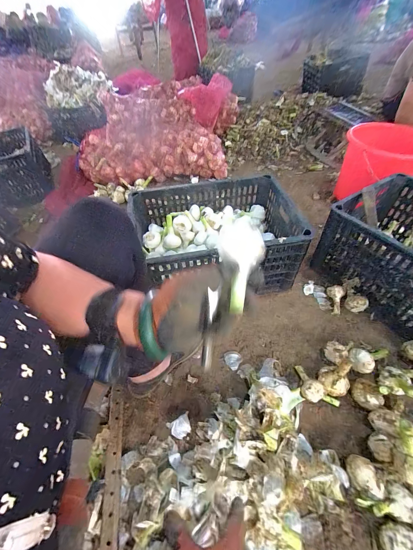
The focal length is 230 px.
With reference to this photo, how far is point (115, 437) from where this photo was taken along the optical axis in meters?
0.491

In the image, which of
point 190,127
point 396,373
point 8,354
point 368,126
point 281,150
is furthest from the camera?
point 281,150

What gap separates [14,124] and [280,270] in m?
1.894

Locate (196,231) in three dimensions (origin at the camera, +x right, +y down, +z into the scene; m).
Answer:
(-0.030, -0.132, 0.694)

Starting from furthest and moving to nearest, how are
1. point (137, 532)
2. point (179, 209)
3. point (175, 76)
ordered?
point (175, 76), point (179, 209), point (137, 532)

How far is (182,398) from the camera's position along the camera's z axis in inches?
21.52

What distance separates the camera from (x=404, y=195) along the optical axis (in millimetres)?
664

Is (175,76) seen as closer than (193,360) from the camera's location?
No

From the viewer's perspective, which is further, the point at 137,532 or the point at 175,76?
the point at 175,76

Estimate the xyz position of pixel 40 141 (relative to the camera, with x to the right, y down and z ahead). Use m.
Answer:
(-1.041, -0.839, 1.441)

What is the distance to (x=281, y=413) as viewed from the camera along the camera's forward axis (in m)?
0.470

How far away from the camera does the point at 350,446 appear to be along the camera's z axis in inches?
17.45

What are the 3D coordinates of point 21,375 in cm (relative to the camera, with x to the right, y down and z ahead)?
(-13.2, 7.2, 16.3)

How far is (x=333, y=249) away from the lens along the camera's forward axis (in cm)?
66.6

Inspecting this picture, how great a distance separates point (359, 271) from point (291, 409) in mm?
401

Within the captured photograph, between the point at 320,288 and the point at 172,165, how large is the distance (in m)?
0.828

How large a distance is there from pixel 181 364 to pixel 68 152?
5.344 feet

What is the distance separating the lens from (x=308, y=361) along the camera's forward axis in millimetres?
563

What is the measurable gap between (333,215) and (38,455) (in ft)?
2.224

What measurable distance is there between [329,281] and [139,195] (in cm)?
62.7

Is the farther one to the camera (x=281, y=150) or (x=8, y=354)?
(x=281, y=150)

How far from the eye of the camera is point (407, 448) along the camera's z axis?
36.8 cm

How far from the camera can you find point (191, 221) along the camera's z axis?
2.300 feet
